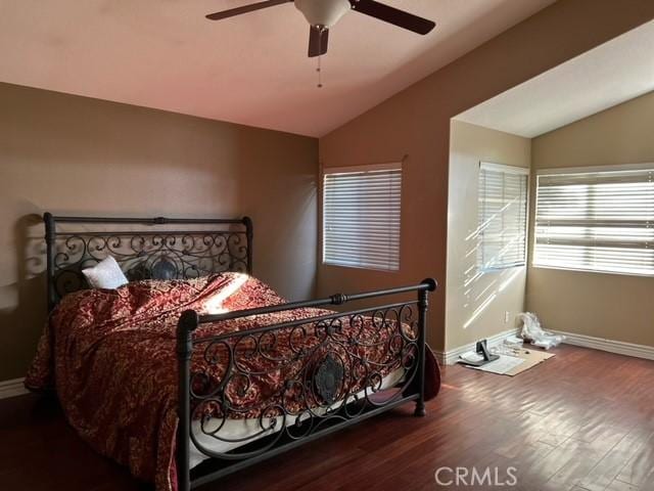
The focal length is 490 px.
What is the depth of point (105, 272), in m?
3.758
